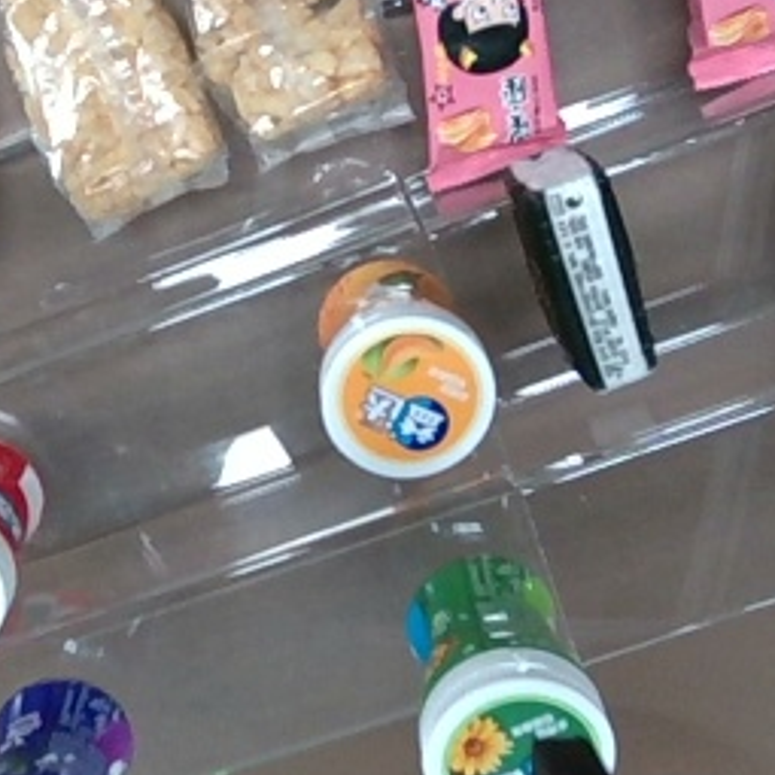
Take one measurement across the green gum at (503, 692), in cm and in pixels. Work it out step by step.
Physical span: about 5.1 cm
Opposite edges: (417, 734), (576, 659)
Span in pixels = sqrt((576 - 417)^2 + (734 - 659)^2) = 176 px
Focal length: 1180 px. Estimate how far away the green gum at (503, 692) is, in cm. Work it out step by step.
Distance from the camera = focal length * physical span / span in pixels = 1180 * 5.1 / 176 = 34.2 cm
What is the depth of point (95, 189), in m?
0.47
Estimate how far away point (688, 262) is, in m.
0.52
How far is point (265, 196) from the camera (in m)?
0.51
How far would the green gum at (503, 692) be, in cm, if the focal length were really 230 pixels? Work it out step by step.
Distance from the camera = focal length * physical span / span in pixels = 230 * 5.1 / 176 = 6.7 cm
